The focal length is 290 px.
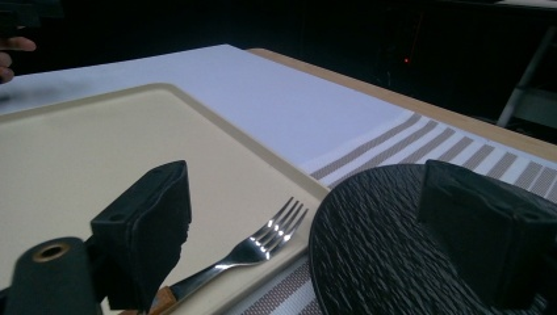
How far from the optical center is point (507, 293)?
64 millimetres

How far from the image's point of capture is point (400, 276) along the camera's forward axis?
182 millimetres

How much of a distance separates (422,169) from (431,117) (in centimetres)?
20.5

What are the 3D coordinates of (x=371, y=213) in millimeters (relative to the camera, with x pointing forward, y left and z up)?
(222, -72, -44)

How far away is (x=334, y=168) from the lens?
0.972 ft

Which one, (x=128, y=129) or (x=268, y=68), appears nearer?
(x=128, y=129)

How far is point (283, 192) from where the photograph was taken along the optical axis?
261 mm

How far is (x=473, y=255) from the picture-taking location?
0.071m

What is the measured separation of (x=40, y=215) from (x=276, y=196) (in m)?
0.193

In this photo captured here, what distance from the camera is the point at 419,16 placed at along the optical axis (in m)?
1.649

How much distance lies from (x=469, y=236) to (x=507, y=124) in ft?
5.583

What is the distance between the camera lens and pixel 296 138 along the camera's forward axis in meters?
0.345

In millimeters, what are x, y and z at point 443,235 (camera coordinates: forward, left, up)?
(81, -47, -22)

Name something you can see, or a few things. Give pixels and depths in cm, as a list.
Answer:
- tray (99, 150): 30.7 cm
- plate (375, 255): 19.2 cm
- fork (263, 246): 20.9 cm

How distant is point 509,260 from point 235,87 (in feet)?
1.500

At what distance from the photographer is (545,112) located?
4.132 ft

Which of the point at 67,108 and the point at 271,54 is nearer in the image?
the point at 67,108

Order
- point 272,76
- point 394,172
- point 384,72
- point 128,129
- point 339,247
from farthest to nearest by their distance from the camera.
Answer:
point 384,72
point 272,76
point 128,129
point 394,172
point 339,247
